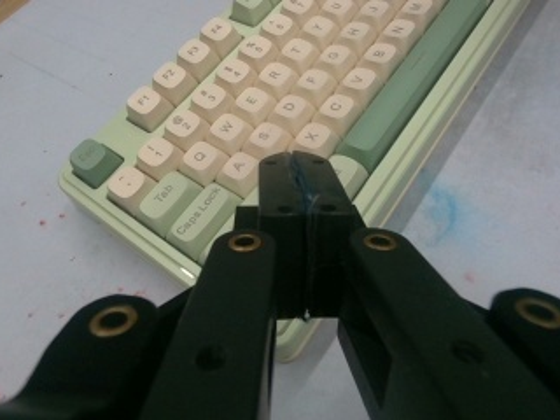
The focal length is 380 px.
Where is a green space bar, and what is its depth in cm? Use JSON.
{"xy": [364, 144], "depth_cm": 15.7}
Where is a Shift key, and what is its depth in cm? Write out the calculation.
Pixel: (195, 228)
Edge pixels: (179, 250), (225, 190)
Size in the image = sqrt((225 - 179)**2 + (250 - 190)**2) = 76 px
Actual size ~ 3.1 cm
Distance = focal length * actual size / size in the image = 380 * 3.1 / 76 = 15.5 cm
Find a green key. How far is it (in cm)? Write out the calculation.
Pixel: (95, 161)
Edge pixels: (80, 179), (104, 147)
Size in the image = sqrt((104 - 80)**2 + (179 - 147)**2) = 40 px
Actual size ~ 1.9 cm
Distance = focal length * actual size / size in the image = 380 * 1.9 / 40 = 18.1 cm
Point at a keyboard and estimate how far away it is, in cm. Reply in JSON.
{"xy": [336, 79], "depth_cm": 18.2}
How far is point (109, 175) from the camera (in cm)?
17.8
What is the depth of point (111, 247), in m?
0.194
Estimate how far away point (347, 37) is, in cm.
18.9
